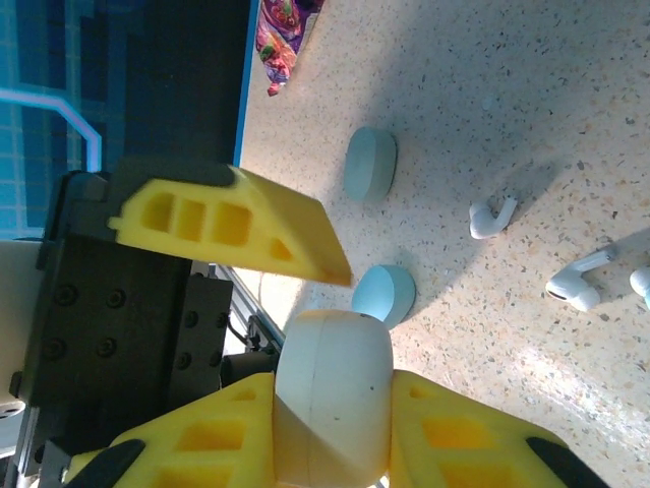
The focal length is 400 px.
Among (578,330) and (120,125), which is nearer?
(578,330)

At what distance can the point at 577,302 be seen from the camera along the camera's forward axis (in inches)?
7.34

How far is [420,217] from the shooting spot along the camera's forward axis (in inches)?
11.47

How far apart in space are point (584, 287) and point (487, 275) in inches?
2.39

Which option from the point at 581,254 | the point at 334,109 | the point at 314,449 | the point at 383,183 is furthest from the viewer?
the point at 334,109

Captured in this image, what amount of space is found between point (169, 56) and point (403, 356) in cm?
56.6

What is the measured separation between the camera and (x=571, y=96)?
200 mm

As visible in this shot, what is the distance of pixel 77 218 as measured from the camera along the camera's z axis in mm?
116

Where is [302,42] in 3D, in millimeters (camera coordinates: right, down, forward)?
(-24, -220, 434)

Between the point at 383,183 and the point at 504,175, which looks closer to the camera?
the point at 504,175

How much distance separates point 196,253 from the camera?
10.0 cm

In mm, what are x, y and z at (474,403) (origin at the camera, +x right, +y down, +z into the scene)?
(28, 30, 74)

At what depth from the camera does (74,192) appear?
0.395 feet

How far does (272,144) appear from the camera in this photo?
53.2 centimetres

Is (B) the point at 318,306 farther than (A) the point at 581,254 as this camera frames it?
Yes

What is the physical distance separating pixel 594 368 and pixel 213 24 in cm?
66.7

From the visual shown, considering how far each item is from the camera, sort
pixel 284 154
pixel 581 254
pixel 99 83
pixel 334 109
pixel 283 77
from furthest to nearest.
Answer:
pixel 99 83 → pixel 284 154 → pixel 283 77 → pixel 334 109 → pixel 581 254

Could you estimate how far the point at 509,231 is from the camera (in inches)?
9.01

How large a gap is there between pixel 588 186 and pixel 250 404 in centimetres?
19.4

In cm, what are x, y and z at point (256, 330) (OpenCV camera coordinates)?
(-9.4, 12.0, 54.6)

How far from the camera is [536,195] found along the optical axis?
8.47 inches

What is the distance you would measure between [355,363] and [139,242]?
0.213ft

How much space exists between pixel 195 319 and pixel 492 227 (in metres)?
0.170
